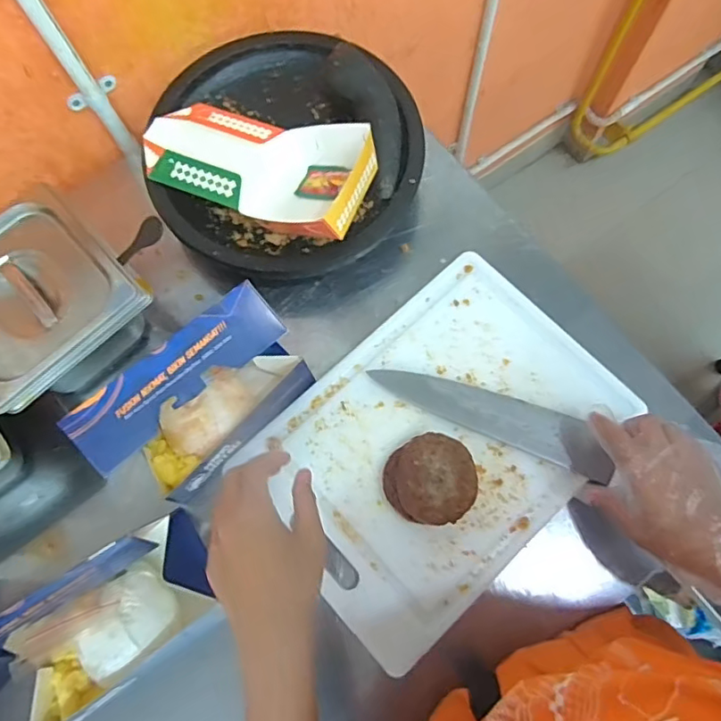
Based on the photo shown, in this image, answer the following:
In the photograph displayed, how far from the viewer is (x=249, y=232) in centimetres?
58.8

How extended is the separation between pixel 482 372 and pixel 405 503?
0.154 metres

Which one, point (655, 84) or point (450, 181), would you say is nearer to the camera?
point (450, 181)

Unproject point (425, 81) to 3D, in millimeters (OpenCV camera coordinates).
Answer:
(121, -521, 1045)

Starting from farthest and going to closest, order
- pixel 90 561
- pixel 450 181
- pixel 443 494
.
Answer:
pixel 450 181
pixel 443 494
pixel 90 561

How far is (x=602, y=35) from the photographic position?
4.200 feet

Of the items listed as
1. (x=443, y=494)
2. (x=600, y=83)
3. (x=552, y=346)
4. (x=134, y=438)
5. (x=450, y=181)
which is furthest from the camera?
(x=600, y=83)

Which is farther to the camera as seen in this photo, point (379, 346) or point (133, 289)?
point (379, 346)

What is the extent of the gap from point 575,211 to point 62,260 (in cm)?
148.0

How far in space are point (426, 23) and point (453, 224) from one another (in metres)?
0.520

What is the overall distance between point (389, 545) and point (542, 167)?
4.615 ft

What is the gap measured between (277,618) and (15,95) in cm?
59.4

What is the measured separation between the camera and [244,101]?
0.642 meters

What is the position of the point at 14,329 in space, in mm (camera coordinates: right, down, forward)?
(-311, -28, 502)

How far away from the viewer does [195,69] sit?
631 millimetres

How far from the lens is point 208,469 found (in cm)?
52.3

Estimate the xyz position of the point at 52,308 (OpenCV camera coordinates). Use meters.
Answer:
(-0.282, -0.048, 0.512)

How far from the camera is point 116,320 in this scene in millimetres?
501

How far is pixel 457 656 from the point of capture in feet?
1.737

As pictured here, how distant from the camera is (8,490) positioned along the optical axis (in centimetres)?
55.1

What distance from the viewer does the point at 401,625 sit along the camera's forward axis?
49.5cm

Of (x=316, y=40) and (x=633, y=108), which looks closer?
(x=316, y=40)

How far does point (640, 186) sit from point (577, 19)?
54.8 cm
